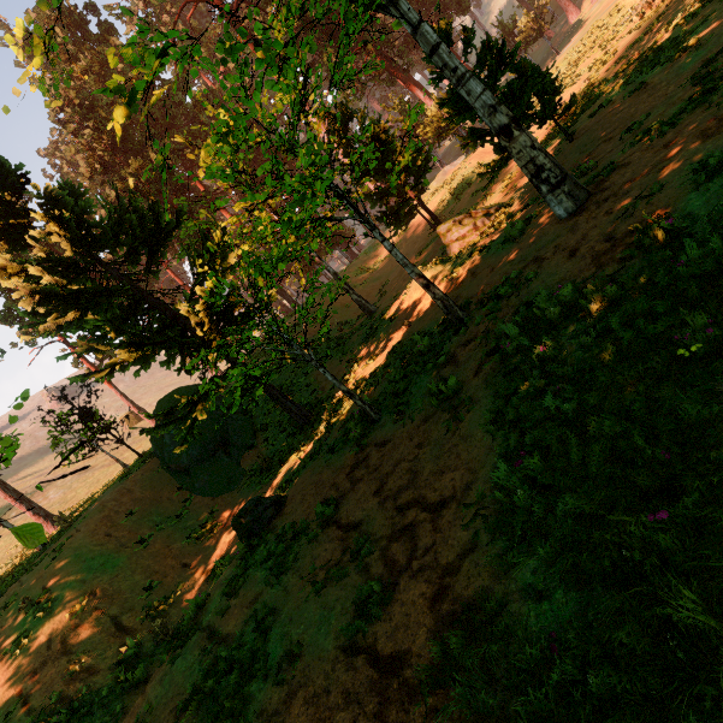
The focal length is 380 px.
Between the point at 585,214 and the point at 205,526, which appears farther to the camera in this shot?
the point at 205,526

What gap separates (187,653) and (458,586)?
584 centimetres

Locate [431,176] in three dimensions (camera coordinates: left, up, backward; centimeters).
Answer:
(-1097, 2892, -6100)

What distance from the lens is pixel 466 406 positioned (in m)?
6.93

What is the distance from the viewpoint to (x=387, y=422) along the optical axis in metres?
9.22

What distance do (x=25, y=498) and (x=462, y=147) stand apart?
31185 mm

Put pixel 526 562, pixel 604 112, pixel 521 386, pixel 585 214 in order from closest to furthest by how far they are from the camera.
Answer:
1. pixel 526 562
2. pixel 521 386
3. pixel 585 214
4. pixel 604 112

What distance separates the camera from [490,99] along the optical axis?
851 centimetres

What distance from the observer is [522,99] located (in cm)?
1237

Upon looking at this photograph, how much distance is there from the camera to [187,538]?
14.1 m

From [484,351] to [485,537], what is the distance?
4.10m

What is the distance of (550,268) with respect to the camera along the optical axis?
797cm

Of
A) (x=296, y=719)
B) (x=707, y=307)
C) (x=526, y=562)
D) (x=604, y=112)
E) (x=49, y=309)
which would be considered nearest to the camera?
(x=526, y=562)

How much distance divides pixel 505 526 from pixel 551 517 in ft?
2.32

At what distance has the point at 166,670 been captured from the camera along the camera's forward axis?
7032mm

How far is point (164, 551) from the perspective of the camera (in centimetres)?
1363

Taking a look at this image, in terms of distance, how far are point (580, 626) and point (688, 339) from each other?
296cm

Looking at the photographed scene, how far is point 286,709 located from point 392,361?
28.4ft

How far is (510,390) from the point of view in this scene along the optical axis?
6.06 m

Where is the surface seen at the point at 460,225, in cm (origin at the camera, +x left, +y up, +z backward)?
(-419, 573, -1644)

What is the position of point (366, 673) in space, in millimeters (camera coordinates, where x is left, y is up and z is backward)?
(-56, -3522, -4256)

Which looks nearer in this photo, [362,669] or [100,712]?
[362,669]
